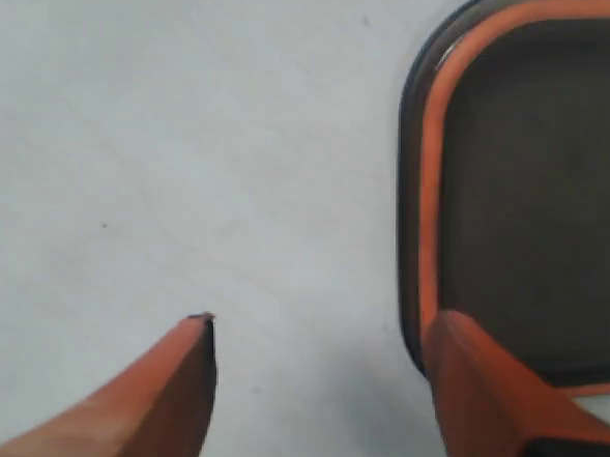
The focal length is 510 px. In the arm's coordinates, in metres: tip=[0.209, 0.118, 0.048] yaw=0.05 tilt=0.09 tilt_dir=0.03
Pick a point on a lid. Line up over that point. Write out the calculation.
Lid: pixel (549, 195)
Where the gripper would land: (310, 246)
Offset right in the image ≈ 0.083 m
Offset up in the image ≈ 0.019 m
Image right, in the arm's axes = (cos(yaw), sin(yaw)) = (cos(0.05), sin(0.05)) = (0.999, 0.050)
Image up, in the arm's axes = (-sin(yaw), cos(yaw)) = (-0.050, 0.999)
Move = offset right * image right + offset up * image up = 0.083 * (0.999, 0.050) + 0.019 * (-0.050, 0.999) = (0.082, 0.023) m
Target = tip + move = (0.209, 0.118) + (0.082, 0.023) = (0.291, 0.141) m
Length of the move = sqrt(0.082^2 + 0.023^2) = 0.085 m
Already lined up (within 0.02 m)? 0.085 >= 0.02, so no
